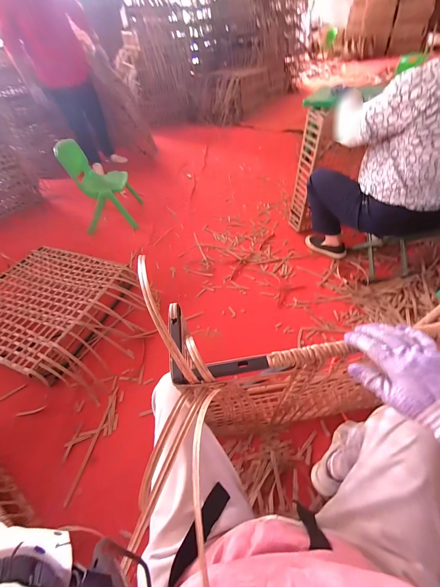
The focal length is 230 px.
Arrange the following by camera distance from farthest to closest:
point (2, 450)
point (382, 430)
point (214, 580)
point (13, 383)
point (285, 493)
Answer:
point (13, 383)
point (2, 450)
point (285, 493)
point (382, 430)
point (214, 580)

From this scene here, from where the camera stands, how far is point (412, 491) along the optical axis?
1.218 feet

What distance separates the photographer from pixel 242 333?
1.082 m

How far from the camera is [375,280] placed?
47.05 inches

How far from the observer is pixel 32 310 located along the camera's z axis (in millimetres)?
1051

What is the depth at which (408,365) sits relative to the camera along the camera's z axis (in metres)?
0.259

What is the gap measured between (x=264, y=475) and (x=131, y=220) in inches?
63.54

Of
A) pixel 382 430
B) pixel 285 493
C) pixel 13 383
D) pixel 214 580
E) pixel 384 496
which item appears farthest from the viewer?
pixel 13 383

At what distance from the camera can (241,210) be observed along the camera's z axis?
1.745 meters

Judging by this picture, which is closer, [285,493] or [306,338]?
[285,493]

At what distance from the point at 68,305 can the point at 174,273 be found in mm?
540

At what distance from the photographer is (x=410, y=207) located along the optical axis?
2.962ft

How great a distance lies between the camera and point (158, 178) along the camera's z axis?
2351 millimetres

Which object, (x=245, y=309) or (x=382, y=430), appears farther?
(x=245, y=309)

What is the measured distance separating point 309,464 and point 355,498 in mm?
389

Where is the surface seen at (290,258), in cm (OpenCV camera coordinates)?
(41.5, -20.9, 136.3)

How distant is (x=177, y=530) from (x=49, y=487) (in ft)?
2.108

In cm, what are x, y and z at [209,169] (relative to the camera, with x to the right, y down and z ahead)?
(-10.0, -121.0, 224.7)

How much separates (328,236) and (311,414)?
0.977 metres

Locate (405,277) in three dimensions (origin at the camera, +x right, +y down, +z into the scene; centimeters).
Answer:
(92.9, -8.0, 115.2)

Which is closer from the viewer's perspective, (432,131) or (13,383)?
(432,131)

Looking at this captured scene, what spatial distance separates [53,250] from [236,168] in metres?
1.676

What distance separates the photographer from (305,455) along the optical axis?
2.474 ft
